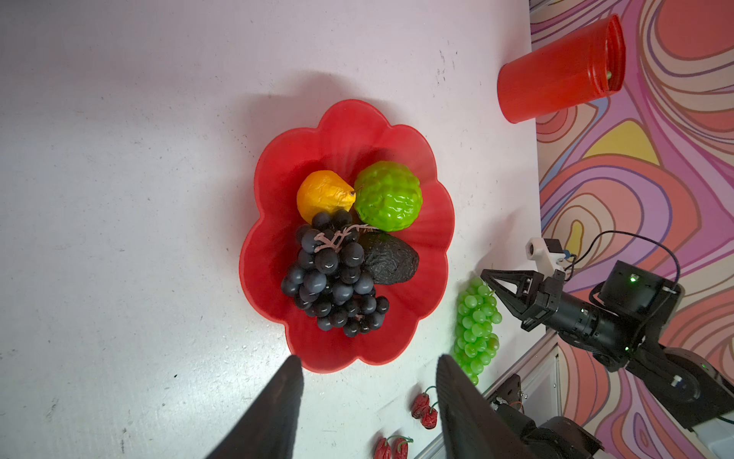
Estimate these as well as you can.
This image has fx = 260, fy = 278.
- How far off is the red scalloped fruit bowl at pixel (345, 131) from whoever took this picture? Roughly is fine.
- approx. 26 centimeters
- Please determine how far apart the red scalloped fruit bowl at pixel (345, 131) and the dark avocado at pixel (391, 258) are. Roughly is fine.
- approx. 13 centimeters
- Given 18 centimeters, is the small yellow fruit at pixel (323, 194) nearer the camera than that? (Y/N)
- N
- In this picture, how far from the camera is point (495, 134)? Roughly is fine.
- approx. 48 centimeters
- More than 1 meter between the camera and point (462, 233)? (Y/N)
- N
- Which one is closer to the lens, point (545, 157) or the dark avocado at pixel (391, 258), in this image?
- the dark avocado at pixel (391, 258)
